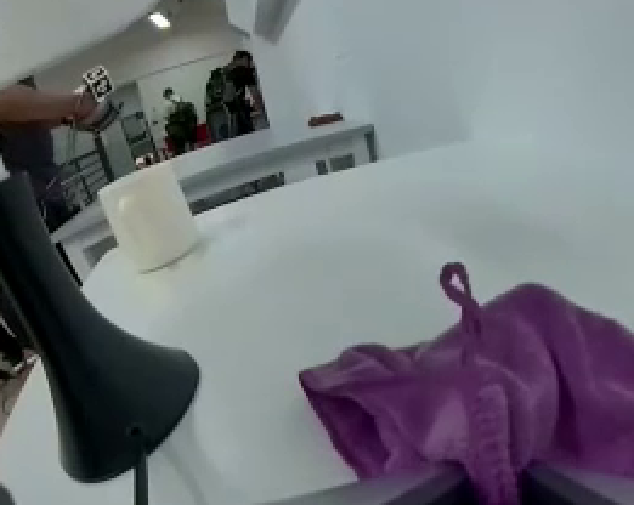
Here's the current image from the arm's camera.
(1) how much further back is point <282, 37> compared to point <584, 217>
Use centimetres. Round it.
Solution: 202 cm.
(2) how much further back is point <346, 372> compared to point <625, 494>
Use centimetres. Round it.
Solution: 11 cm.
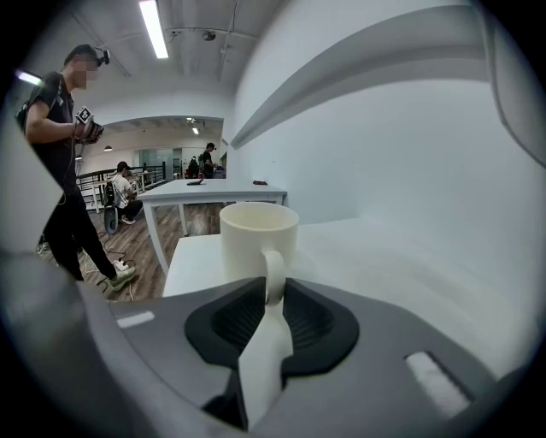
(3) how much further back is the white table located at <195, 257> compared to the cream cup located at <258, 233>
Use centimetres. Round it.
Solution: 7 cm.
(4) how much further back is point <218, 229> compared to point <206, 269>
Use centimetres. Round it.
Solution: 163 cm.
